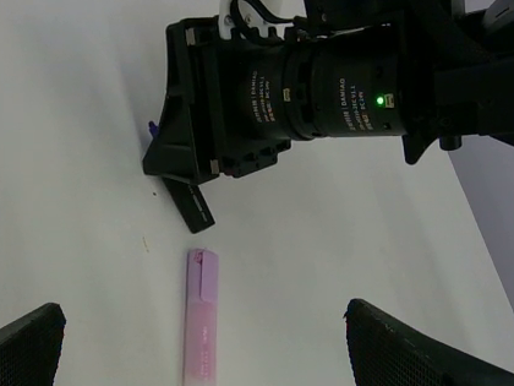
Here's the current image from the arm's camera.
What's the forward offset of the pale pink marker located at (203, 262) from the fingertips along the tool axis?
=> About 14.7 centimeters.
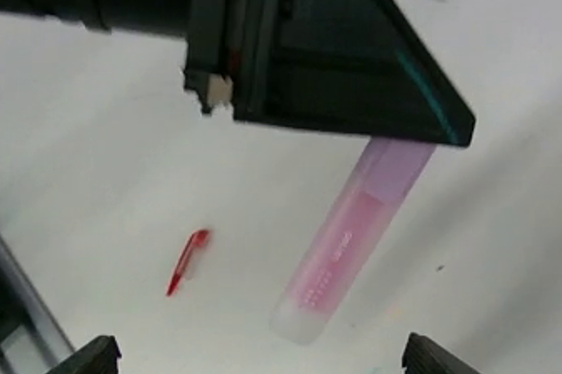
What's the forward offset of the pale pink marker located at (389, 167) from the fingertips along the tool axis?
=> About 10.8 centimeters.
